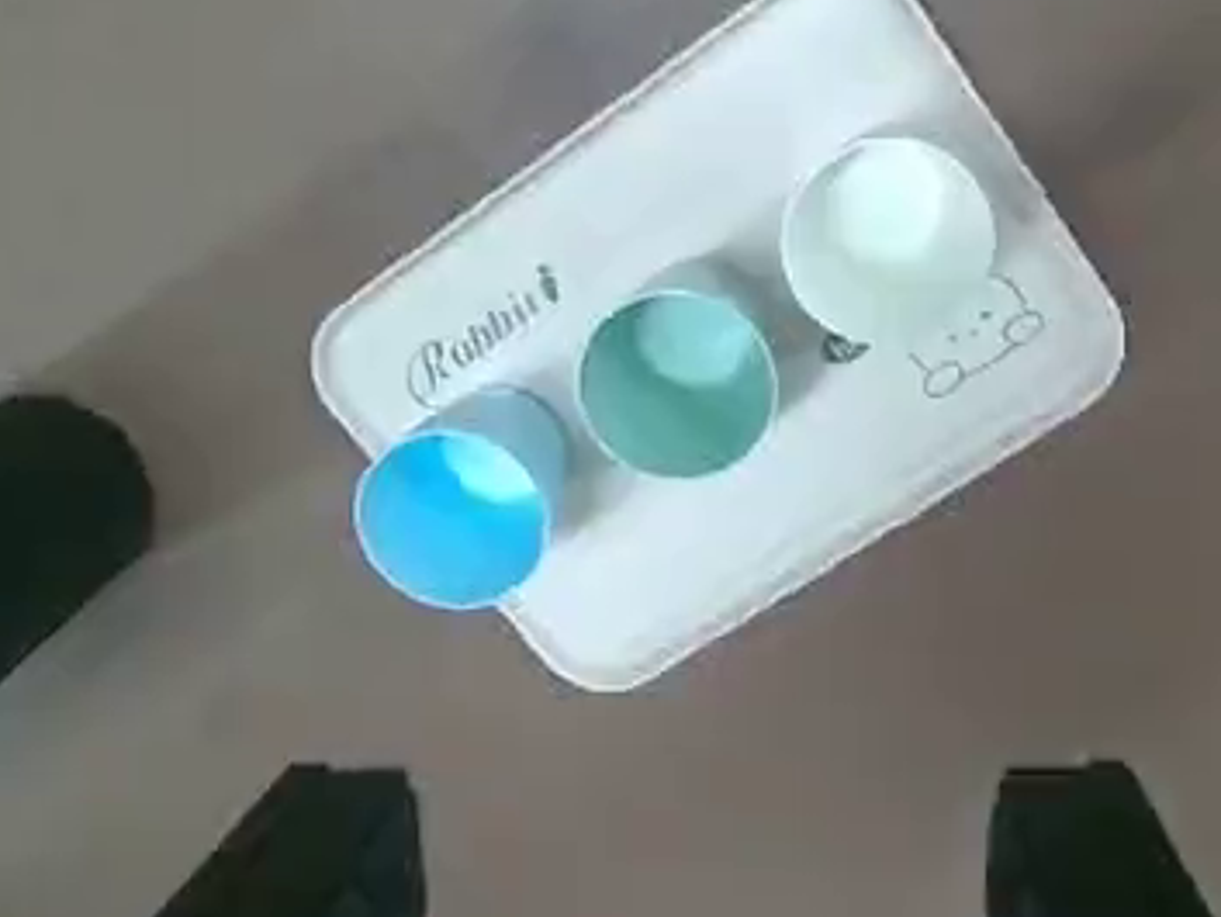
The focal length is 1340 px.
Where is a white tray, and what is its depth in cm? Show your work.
Location: (679, 171)
Edges: (571, 135), (870, 542)
Size in the image = sqrt((870 - 571)^2 + (542 - 135)^2) = 505 px
Actual size: about 22.3 cm
Depth = focal length * actual size / size in the image = 1340 * 22.3 / 505 = 59.2 cm
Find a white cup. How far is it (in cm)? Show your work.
Location: (887, 240)
Edges: (810, 315), (959, 166)
Size in the image = sqrt((959 - 810)^2 + (315 - 166)^2) = 211 px
Actual size: about 8.8 cm
Depth = focal length * actual size / size in the image = 1340 * 8.8 / 211 = 55.9 cm
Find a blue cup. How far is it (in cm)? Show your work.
Location: (458, 506)
Edges: (384, 576), (560, 429)
Size in the image = sqrt((560 - 384)^2 + (576 - 429)^2) = 229 px
Actual size: about 9.5 cm
Depth = focal length * actual size / size in the image = 1340 * 9.5 / 229 = 55.6 cm
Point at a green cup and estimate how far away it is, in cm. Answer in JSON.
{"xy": [679, 368], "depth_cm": 57.7}
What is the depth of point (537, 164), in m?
0.559
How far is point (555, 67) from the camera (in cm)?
55.1
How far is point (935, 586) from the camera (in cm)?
62.0
